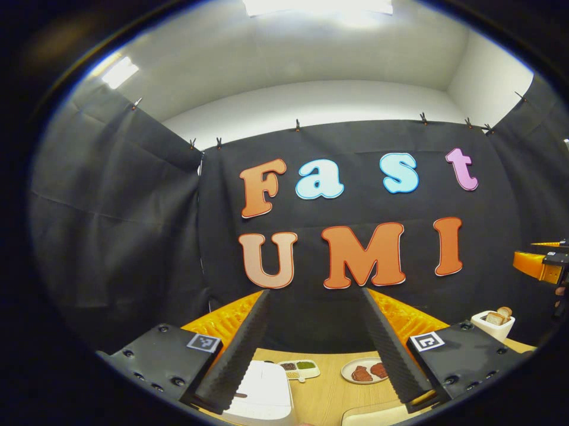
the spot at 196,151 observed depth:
48.6 inches
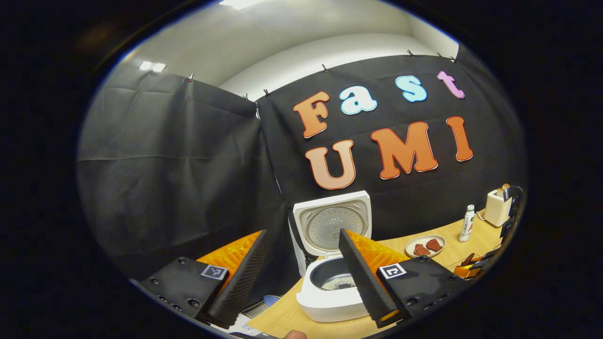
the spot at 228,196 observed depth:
29.0 inches
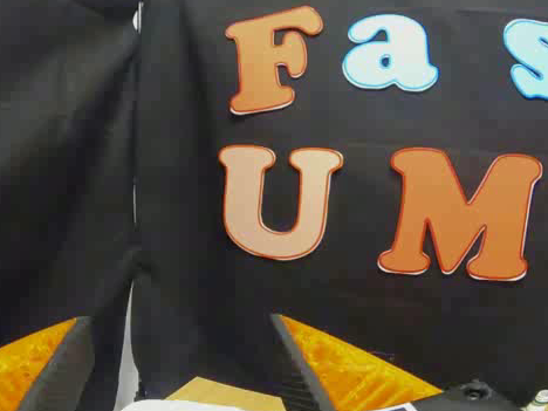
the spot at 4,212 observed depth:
25.4 inches
